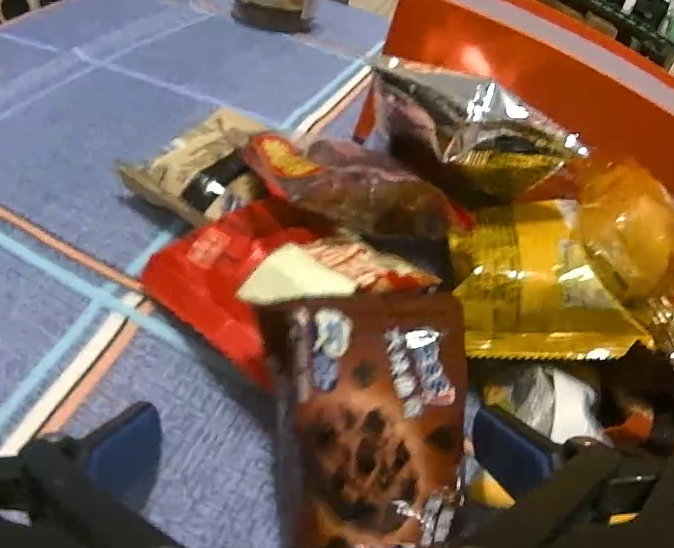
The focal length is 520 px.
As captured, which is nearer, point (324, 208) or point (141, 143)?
point (324, 208)

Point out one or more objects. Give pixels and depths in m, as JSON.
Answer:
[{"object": "brown chocolate-chip packet", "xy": [374, 420], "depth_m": 0.141}]

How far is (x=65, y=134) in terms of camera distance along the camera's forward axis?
10.05 inches

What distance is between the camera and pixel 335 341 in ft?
0.477

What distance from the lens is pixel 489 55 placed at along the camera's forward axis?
0.256 metres

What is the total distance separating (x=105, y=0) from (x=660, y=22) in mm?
1565

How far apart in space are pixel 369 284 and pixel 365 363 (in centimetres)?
4.5

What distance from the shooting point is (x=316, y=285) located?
17.7 centimetres

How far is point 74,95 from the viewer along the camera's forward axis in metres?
0.283

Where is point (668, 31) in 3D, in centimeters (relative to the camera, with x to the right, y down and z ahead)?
(101.2, -73.9, 121.2)

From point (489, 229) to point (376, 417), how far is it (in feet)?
0.353

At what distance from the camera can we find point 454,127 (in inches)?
7.94

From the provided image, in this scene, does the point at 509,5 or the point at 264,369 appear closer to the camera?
the point at 264,369

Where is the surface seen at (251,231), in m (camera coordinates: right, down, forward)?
(-0.032, -0.016, 0.193)

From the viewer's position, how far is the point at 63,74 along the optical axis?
0.301 m

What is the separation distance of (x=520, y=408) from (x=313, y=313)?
82 millimetres

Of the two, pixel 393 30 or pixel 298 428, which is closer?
pixel 298 428

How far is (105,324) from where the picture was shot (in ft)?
0.590
